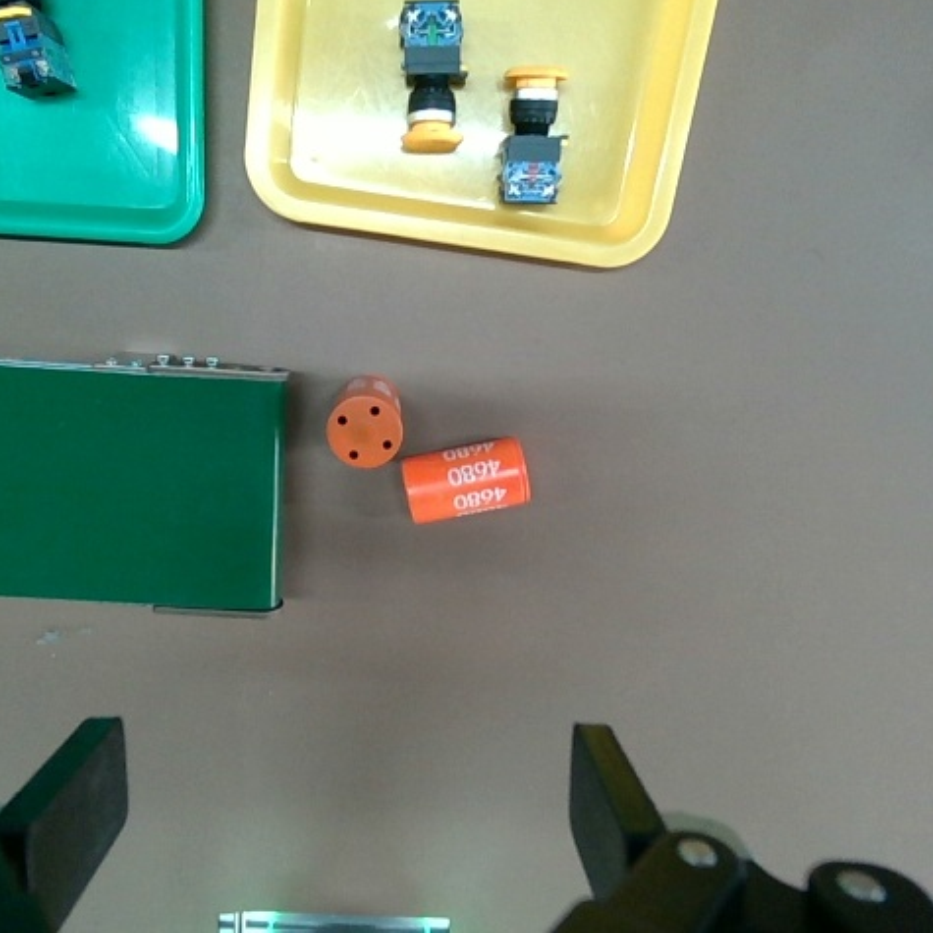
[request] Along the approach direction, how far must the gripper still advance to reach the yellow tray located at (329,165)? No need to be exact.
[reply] 14 inches
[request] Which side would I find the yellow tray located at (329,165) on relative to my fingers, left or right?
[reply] Left
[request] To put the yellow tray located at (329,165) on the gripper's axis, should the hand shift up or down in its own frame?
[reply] Up
